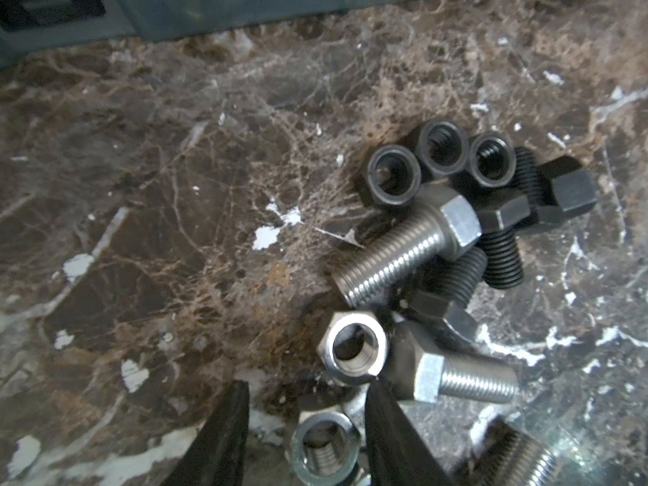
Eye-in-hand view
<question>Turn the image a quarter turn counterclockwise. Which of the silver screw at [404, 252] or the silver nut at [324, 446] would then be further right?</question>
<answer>the silver nut</answer>
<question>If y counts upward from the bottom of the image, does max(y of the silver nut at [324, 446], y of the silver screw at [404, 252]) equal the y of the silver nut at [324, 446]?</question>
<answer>no</answer>
